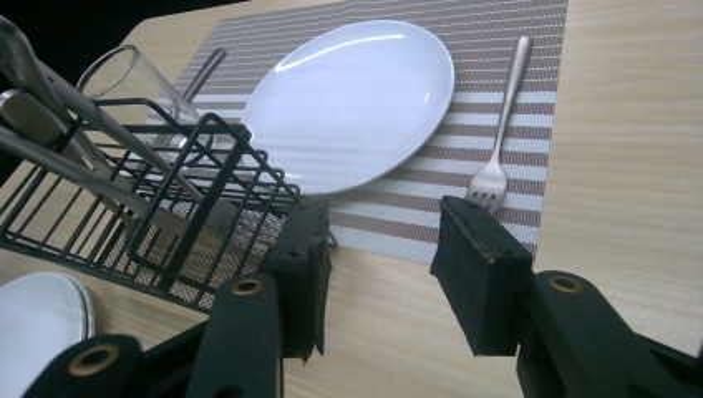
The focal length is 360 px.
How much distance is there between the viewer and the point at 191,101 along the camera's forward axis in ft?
1.428

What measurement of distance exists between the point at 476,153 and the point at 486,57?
10.2cm

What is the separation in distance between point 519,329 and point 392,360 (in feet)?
0.515

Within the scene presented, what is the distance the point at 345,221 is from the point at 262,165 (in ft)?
0.362

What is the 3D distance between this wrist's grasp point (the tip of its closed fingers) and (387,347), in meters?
0.135

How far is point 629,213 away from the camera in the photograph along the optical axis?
0.208 metres

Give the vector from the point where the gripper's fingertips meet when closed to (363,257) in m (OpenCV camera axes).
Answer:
(0.000, 0.034, 0.140)

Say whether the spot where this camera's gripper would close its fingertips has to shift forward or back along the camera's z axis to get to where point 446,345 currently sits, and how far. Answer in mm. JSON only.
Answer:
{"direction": "forward", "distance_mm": 94}

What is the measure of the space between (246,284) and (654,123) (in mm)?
274

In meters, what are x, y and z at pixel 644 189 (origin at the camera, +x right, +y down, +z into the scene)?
(0.173, -0.006, 0.211)

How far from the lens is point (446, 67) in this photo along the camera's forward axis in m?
0.293

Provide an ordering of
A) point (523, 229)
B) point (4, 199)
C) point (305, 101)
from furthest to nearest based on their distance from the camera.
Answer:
point (4, 199) → point (305, 101) → point (523, 229)

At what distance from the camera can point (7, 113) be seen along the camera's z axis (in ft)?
0.480

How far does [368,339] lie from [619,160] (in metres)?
0.194

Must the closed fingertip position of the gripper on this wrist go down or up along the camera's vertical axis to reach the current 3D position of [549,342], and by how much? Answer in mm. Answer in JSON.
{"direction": "down", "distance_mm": 17}

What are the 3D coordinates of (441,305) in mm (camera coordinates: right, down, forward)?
(55, 65, 219)

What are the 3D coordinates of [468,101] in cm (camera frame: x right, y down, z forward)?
(9.4, -7.9, 28.9)

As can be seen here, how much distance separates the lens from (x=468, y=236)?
0.080 m

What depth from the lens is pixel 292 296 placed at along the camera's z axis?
0.244ft

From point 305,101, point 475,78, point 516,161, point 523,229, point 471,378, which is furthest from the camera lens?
point 305,101

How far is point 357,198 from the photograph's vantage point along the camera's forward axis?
0.280 m

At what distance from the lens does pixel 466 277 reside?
8.1 cm

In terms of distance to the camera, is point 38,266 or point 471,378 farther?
point 38,266

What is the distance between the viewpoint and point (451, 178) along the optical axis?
0.851 feet

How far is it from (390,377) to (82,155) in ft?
0.699

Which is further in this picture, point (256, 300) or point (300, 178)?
point (300, 178)

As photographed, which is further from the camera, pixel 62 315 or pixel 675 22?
pixel 62 315
